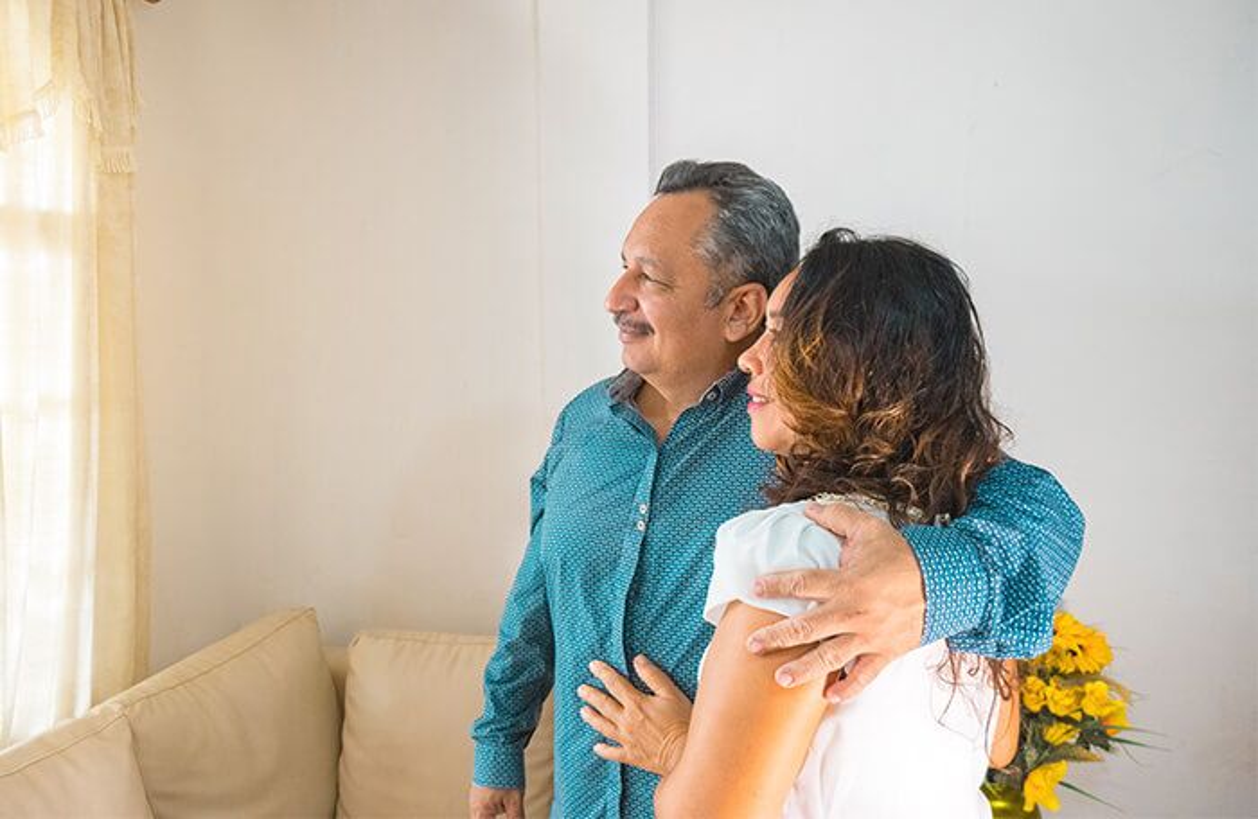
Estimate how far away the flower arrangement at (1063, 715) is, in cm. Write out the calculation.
Opposite edges: (1066, 610), (1004, 818)
True span ≈ 37.4 cm
Span in pixels = √((1066 - 1004)² + (818 - 610)²) = 217 px
Focal length ≈ 1060 px
Depth = focal length · true span / span in pixels = 1060 · 37.4 / 217 = 182.7 cm
